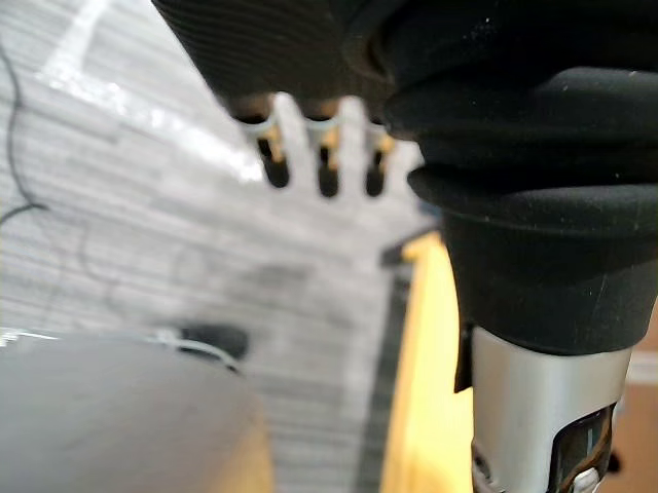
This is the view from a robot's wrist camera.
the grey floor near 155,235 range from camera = 504 mm
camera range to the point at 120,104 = 523 mm
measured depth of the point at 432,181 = 65 mm
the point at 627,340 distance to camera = 60 mm
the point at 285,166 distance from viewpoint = 183 mm
